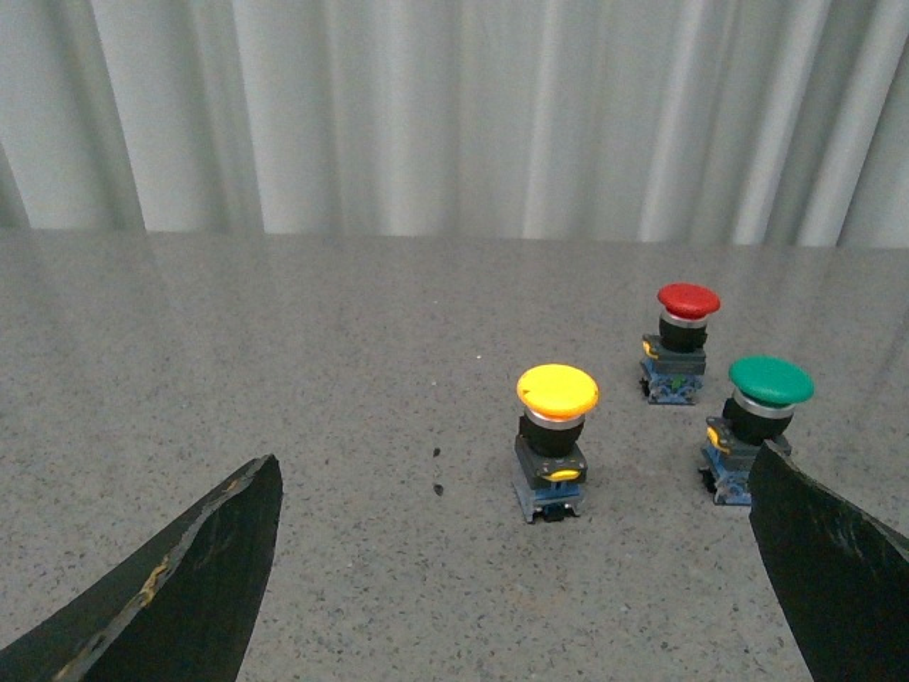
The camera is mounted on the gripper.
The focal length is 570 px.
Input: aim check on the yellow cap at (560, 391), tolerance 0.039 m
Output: Nope
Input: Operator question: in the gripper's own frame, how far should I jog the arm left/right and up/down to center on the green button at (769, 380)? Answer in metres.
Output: 0.145 to the right / 0.081 down
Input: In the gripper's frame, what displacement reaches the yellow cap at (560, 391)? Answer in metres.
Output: 0.042 to the right / 0.082 down / 0.145 forward
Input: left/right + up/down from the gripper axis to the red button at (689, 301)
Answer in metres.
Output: 0.140 to the right / 0.083 down
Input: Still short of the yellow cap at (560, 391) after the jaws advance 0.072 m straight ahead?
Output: Yep
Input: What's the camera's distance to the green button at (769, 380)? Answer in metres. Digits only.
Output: 0.275
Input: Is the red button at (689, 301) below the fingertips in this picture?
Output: Nope
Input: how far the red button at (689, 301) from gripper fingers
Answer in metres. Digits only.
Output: 0.295
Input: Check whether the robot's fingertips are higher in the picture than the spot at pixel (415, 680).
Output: Yep
